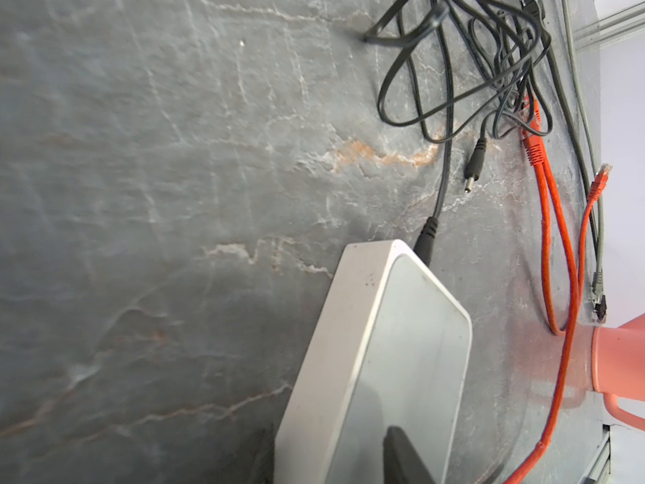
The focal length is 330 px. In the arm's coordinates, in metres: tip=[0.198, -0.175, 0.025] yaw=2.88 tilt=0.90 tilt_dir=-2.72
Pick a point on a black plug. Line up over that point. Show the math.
Black plug: at (475, 164)
Where the gripper would land: (320, 452)
Gap right in the picture: about 0.139 m
Gap up in the picture: about 0.111 m
Picture right, in the arm's axes = (cos(yaw), sin(yaw)) = (cos(2.88), sin(2.88)) = (-0.966, 0.259)
Picture up, in the arm's axes = (-sin(yaw), cos(yaw)) = (-0.259, -0.966)
Move = gap right * picture right + gap up * picture up = 0.139 * (-0.966, 0.259) + 0.111 * (-0.259, -0.966) = (-0.163, -0.071) m
Goal = tip + move = (0.198, -0.175) + (-0.163, -0.071) = (0.035, -0.246) m
Distance to move = sqrt((-0.163)^2 + (-0.071)^2) = 0.178 m
Lined up to begin with (within 0.02 m)? 0.178 >= 0.02, so no
